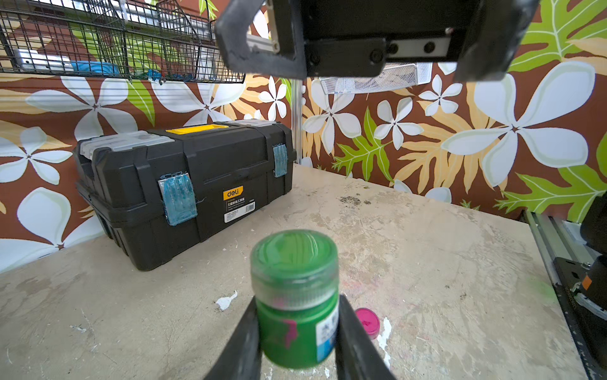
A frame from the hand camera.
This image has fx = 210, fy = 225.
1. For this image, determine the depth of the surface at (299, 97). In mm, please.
828 mm
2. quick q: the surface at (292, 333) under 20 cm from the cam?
yes
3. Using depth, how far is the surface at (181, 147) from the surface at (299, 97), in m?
0.581 m
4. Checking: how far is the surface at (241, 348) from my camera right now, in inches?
2.6 in
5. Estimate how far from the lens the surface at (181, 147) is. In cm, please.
34.8 cm
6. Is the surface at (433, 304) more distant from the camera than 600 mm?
no
